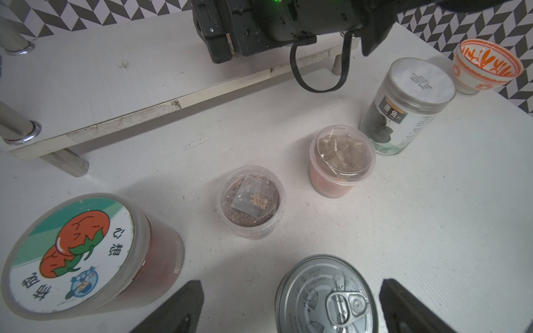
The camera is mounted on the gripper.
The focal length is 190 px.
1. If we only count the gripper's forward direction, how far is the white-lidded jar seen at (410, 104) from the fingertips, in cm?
About 17.9 cm
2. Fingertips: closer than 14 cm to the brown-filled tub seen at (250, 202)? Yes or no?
Yes
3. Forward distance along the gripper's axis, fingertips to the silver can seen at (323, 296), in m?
About 0.027 m
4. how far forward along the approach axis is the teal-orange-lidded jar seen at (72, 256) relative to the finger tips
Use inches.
About 1.3 in
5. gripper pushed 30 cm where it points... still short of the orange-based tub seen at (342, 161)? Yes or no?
No
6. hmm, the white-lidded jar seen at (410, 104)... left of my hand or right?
Right
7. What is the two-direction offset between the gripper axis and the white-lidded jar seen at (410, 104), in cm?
Right: 15.5 cm; up: 6.1 cm
